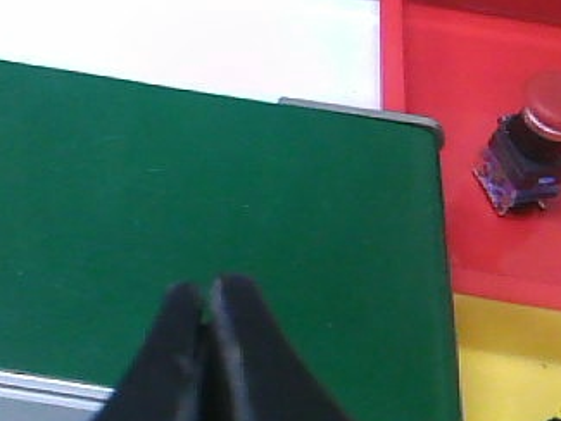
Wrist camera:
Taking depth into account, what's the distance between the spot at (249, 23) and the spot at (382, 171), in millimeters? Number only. 185
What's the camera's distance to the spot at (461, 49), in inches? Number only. 20.6
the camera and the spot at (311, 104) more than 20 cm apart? yes
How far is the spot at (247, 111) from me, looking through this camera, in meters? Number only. 0.378
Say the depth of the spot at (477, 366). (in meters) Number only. 0.399
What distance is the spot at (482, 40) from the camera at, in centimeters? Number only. 53.1
